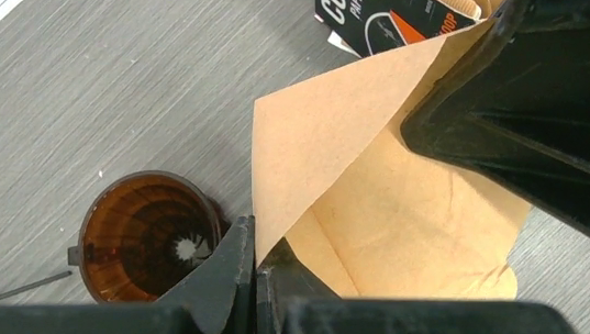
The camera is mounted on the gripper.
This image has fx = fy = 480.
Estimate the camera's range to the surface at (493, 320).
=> 3.5 centimeters, roughly.
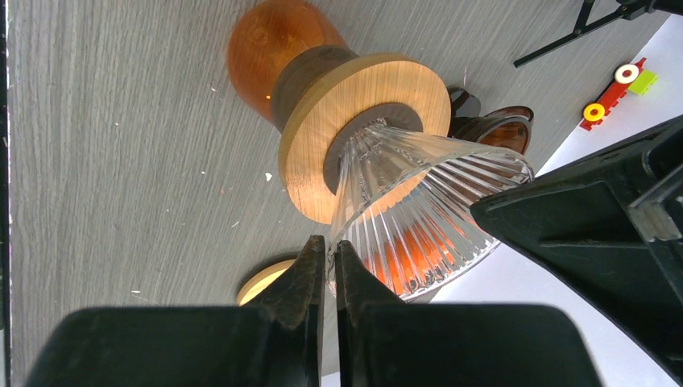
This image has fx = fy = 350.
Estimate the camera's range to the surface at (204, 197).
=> 32.7 centimeters, roughly.
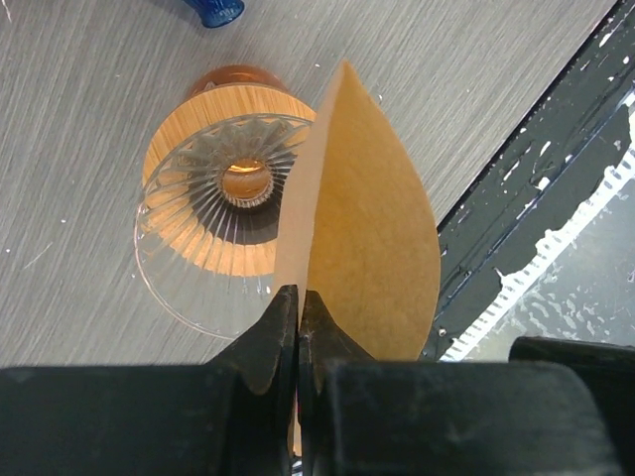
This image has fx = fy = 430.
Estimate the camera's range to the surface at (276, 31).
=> 31.0 centimeters, roughly.
